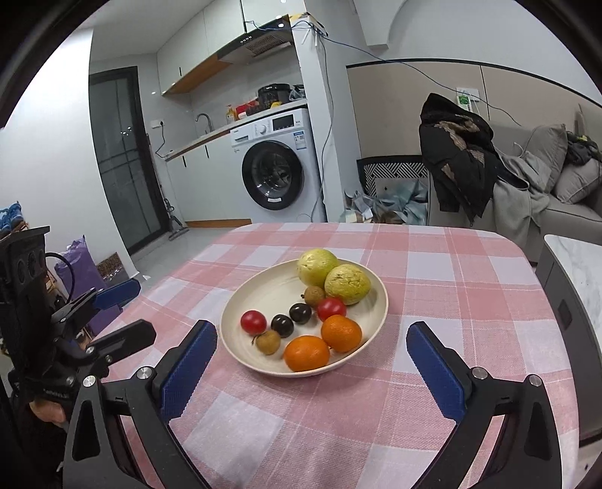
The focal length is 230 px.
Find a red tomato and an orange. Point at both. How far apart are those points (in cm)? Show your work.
Red tomato: at (331, 306), depth ≈ 23.9 cm
Orange: at (306, 352), depth ≈ 18.8 cm
Offset in the image plane ≈ 4.0 cm
Depth offset = 23.9 - 18.8 = 5.1 cm
Distance = sqrt(offset in the image plane^2 + depth offset^2) = sqrt(4.0^2 + 5.1^2) = 6.5 cm
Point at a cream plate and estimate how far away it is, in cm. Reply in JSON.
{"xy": [277, 287], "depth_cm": 33.3}
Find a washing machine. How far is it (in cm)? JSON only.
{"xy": [274, 148], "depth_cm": 132.7}
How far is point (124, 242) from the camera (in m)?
1.806
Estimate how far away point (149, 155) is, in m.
1.864
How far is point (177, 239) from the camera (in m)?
2.249
